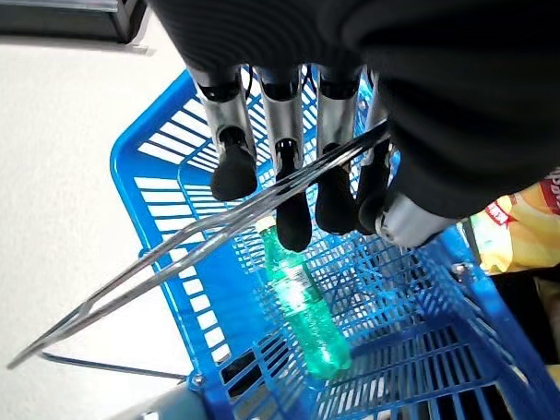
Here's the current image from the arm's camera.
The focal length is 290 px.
Find the distance between pixel 521,354 and the camera. Use meters. 0.170
How far is pixel 327,247 from where the picture was taken? Use meters. 0.429
Pixel 394,191 vs pixel 419,258, which is nearer the lens? pixel 394,191
Can you tell how far pixel 480,351 is from the camera? Use meters. 0.262
